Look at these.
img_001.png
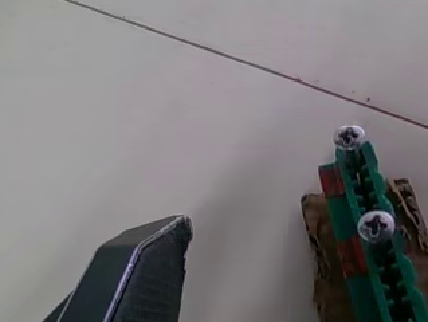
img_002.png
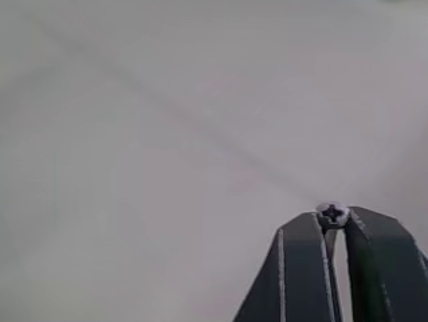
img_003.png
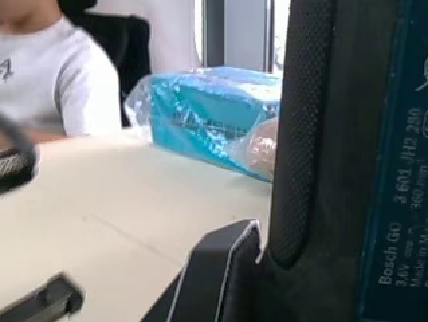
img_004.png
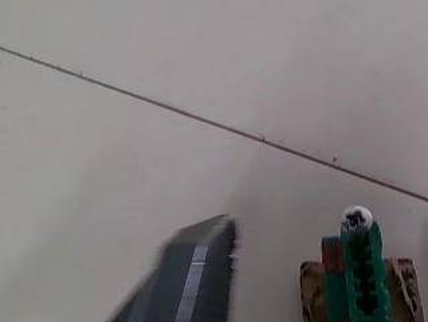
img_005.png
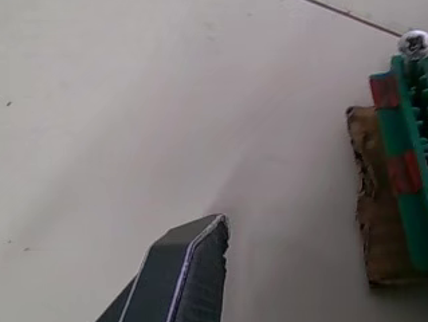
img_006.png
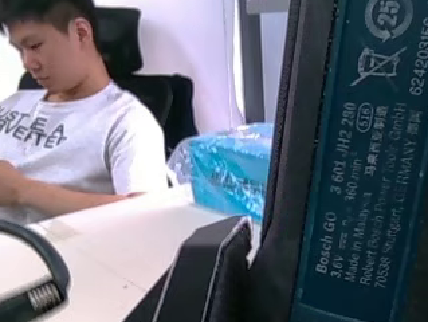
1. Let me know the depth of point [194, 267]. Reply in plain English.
From where the picture was taken, point [194, 267] is about 7.6 cm away.
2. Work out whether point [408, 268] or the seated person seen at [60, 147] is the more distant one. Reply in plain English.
Of point [408, 268] and the seated person seen at [60, 147], the more remote from the camera is the seated person seen at [60, 147].
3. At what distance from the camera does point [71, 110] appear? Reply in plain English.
Point [71, 110] is at a depth of 114.2 cm.
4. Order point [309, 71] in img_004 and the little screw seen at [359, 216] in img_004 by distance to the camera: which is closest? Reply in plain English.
Looking at point [309, 71] in img_004 and the little screw seen at [359, 216] in img_004, what sits nearer the lens is the little screw seen at [359, 216] in img_004.
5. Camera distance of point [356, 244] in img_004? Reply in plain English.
Along the camera's viewing axis, point [356, 244] in img_004 is 10.9 cm out.
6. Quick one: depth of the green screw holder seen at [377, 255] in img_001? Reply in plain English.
The green screw holder seen at [377, 255] in img_001 lies at roughly 9.3 cm from the camera.
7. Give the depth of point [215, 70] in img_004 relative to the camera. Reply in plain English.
The range from the camera to point [215, 70] in img_004 is 16.6 cm.
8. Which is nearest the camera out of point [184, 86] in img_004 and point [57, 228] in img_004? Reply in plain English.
Checking point [184, 86] in img_004 against point [57, 228] in img_004, the one with less depth is point [57, 228] in img_004.
